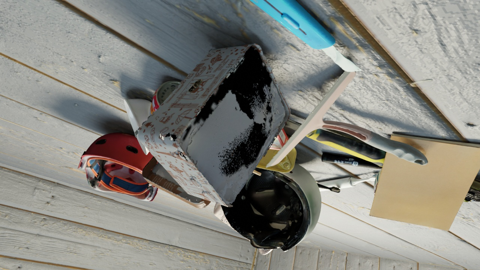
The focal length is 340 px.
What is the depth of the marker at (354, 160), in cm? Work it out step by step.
Edges: (321, 159), (381, 167)
Physical size across the view ≈ 13.1 cm
Size in pixels = √((381 − 321)² + (167 − 159)²) = 61 px
Distance = focal length × physical size / size in pixels = 340 × 13.1 / 61 = 73.0 cm
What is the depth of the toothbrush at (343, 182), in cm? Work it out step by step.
Edges: (319, 187), (376, 178)
Physical size across the view ≈ 14.8 cm
Size in pixels = √((376 − 319)² + (187 − 178)²) = 58 px
Distance = focal length × physical size / size in pixels = 340 × 14.8 / 58 = 86.8 cm
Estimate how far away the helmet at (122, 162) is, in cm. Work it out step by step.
Edges: (81, 156), (153, 156)
Physical size across the view ≈ 19.4 cm
Size in pixels = 153 − 81 = 72 px
Distance = focal length × physical size / size in pixels = 340 × 19.4 / 72 = 91.6 cm
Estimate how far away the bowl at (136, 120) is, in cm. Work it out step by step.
Edges: (145, 99), (145, 154)
Physical size across the view ≈ 10.9 cm
Size in pixels = 154 − 99 = 55 px
Distance = focal length × physical size / size in pixels = 340 × 10.9 / 55 = 67.4 cm
